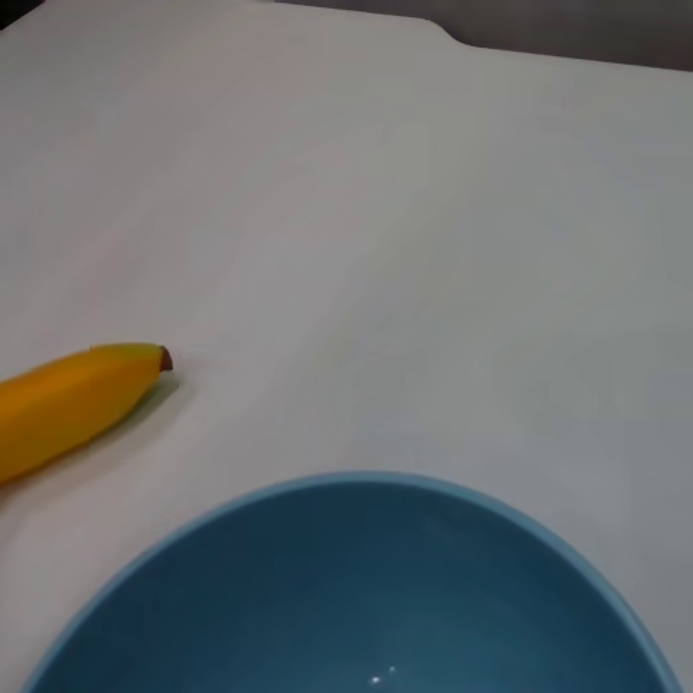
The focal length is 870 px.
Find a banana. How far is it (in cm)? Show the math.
Position in the image: (59, 404)
Edge pixels: (57, 360), (92, 438)
Size in pixels = √((92 − 57)² + (438 − 360)²) = 85 px
True size ≈ 3.5 cm
Distance = focal length × true size ÷ size in pixels = 870 × 3.5 ÷ 85 = 35.8 cm
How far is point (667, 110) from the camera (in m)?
0.472
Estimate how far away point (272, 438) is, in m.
0.360
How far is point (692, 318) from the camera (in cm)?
36.3
